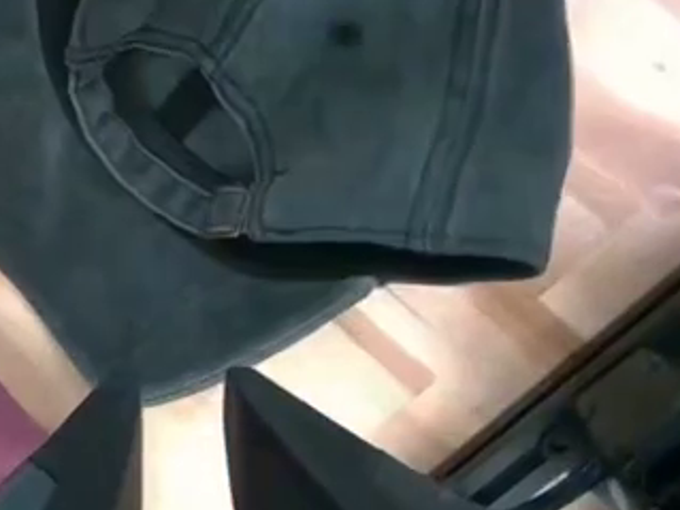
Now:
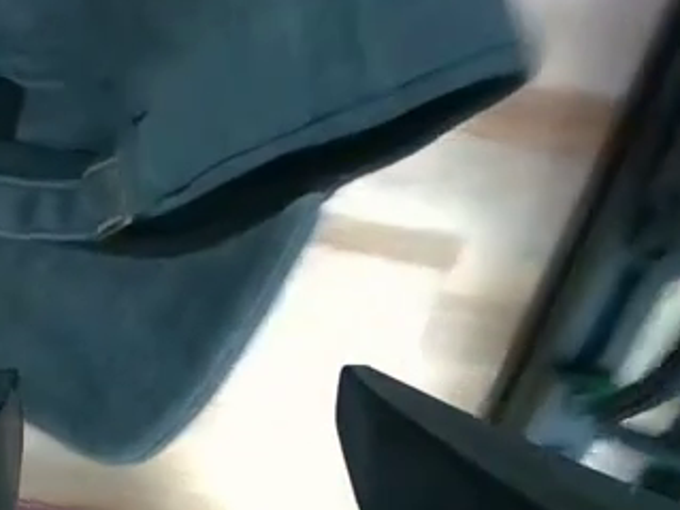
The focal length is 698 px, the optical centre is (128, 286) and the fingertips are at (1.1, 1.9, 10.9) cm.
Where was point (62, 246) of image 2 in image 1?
[172, 229]
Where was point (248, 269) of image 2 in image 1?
[298, 308]
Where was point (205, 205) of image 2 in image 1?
[294, 250]
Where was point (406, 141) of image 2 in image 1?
[443, 274]
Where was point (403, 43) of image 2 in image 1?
[479, 214]
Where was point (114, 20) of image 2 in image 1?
[297, 102]
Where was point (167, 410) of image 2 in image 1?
[180, 376]
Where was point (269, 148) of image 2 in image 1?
[362, 234]
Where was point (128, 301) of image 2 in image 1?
[195, 291]
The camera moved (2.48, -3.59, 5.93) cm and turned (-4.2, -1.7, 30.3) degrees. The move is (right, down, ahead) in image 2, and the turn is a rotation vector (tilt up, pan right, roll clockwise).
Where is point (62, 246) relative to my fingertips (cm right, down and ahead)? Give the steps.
Same point in image 1: (172, 229)
Lens distortion: small
Without the rotation = (172, 229) rotated by (4.2, 1.7, -30.3) degrees = (144, 159)
Parallax in y = 159 − 246 = -87 px
Pixels from centre = 159 − 286 = -127 px
Depth = (focal length × move down − pixels from centre × move ahead) ÷ parallax = (698 × (-3.59) − (-127) × 5.93) ÷ (-87) = (-2505.82 − (-753.11)) ÷ (-87) = -1752.71 ÷ (-87) = 20.1 cm
Right of the camera = (x − centre x) × depth ÷ focal length = (62 − 128) × 20.1 ÷ 698 = -1.9 cm
Down from the camera = (y − centre y) × depth ÷ focal length = (246 − 286) × 20.1 ÷ 698 = -1.2 cm
Offset = (right, down, depth) − fingertips = (-1.9, -1.2, 20.1) − (1.1, 1.9, 10.9) = (-3.0, -3.1, 9.2) cm
Between the fingers? no
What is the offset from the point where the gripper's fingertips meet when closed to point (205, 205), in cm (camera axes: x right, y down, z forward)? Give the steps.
Same point in image 1: (294, 250)
Lens distortion: small
Without the rotation = (294, 250) rotated by (4.2, 1.7, -30.3) degrees = (262, 114)
Parallax in y = 114 − 205 = -91 px
Pixels from centre = 114 − 286 = -172 px
Depth = (focal length × move down − pixels from centre × move ahead) ÷ parallax = (698 × (-3.59) − (-172) × 5.93) ÷ (-91) = (-2505.82 − (-1019.96)) ÷ (-91) = -1485.86 ÷ (-91) = 16.3 cm
Right of the camera = (x − centre x) × depth ÷ focal length = (205 − 128) × 16.3 ÷ 698 = 1.8 cm
Down from the camera = (y − centre y) × depth ÷ focal length = (205 − 286) × 16.3 ÷ 698 = -1.9 cm
Offset = (right, down, depth) − fingertips = (1.8, -1.9, 16.3) − (1.1, 1.9, 10.9) = (0.7, -3.8, 5.4) cm
Between the fingers? no
